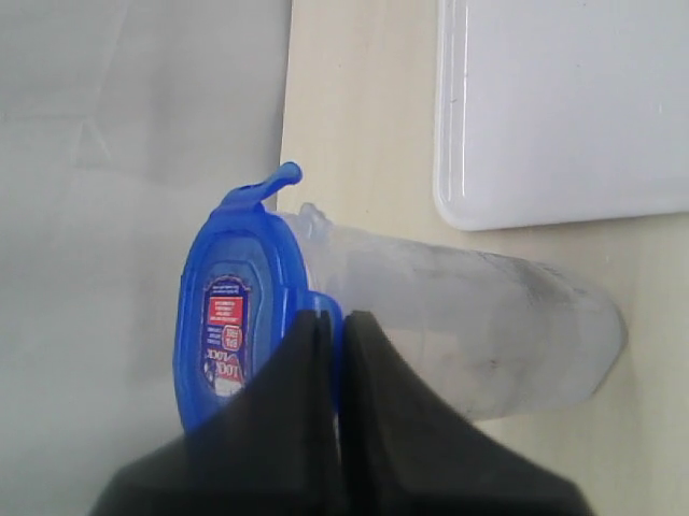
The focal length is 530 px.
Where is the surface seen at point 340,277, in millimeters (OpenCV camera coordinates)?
(0, 13, 152)

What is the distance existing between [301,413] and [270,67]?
20.29 inches

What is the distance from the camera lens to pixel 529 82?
0.295 m

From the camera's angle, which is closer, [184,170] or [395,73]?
[395,73]

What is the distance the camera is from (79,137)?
0.451 m

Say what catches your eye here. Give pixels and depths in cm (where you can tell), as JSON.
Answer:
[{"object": "blue lid", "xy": [231, 312], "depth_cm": 16.3}, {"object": "clear container", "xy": [463, 323]}]

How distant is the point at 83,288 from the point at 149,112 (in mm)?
165

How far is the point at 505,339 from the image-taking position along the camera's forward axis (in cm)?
20.0

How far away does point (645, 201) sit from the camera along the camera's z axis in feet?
0.771

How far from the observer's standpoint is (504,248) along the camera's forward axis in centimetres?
29.9

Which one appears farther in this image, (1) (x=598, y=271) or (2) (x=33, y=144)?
(2) (x=33, y=144)

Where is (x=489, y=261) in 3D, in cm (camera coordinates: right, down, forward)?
(6.3, 1.2, 22.6)

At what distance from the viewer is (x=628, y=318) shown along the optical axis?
0.241 meters

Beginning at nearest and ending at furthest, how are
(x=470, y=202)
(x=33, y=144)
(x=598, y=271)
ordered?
(x=598, y=271), (x=470, y=202), (x=33, y=144)

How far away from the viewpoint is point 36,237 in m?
0.432

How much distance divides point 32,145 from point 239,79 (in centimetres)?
19.4

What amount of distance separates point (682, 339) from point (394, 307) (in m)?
0.138

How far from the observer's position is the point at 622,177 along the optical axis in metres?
0.246
